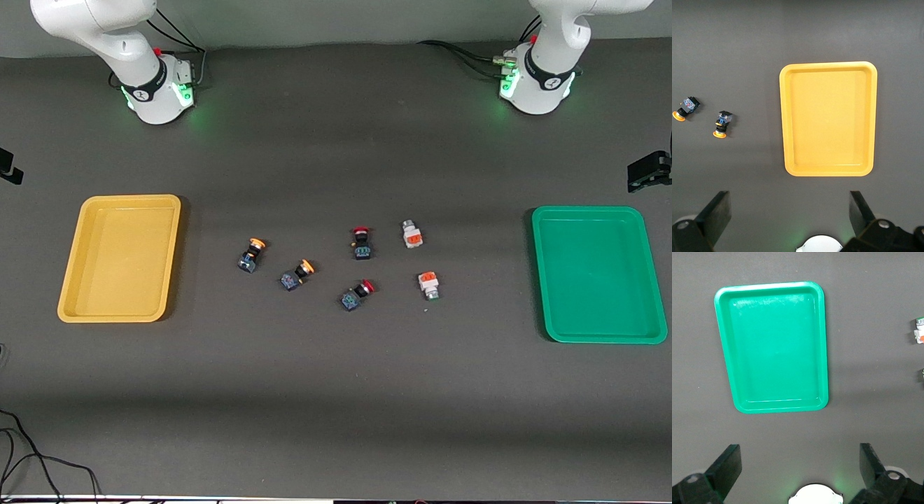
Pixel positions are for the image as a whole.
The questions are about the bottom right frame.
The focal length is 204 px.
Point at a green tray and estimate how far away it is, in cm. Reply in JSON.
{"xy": [772, 346], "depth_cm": 54.4}
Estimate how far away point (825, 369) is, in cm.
53.5
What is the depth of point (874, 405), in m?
0.60
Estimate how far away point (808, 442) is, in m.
0.64
